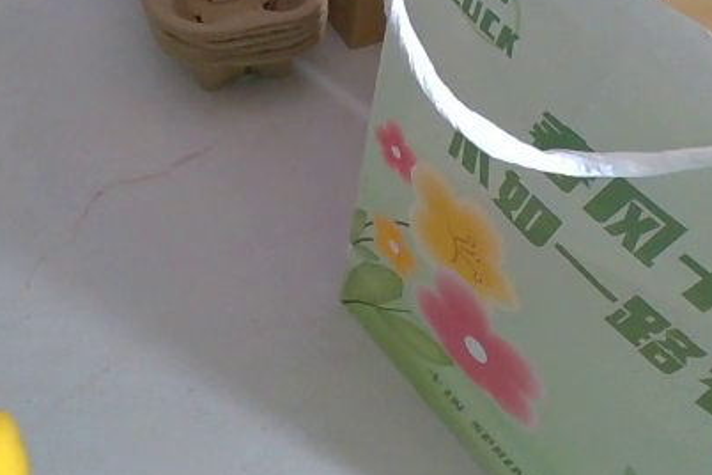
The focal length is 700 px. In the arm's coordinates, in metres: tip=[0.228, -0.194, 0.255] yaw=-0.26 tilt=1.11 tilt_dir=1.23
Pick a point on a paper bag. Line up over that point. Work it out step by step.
Paper bag: pixel (620, 240)
Going straight down, the gripper lands: below the image
Error right in the image ≈ 0.067 m
Error up in the image ≈ 0.061 m
Image right, in the arm's axes = (cos(yaw), sin(yaw)) = (cos(-0.26), sin(-0.26)) = (0.966, -0.257)
Image up, in the arm's axes = (-sin(yaw), cos(yaw)) = (0.257, 0.966)
Move = error right · image right + error up · image up = 0.067 · (0.966, -0.257) + 0.061 · (0.257, 0.966) = (0.080, 0.042) m
Goal = tip + move = (0.228, -0.194) + (0.080, 0.042) = (0.308, -0.152) m
Distance to move = √(0.080² + 0.042²) = 0.090 m
Lined up already (within 0.02 m)? 0.090 ≥ 0.02, so no
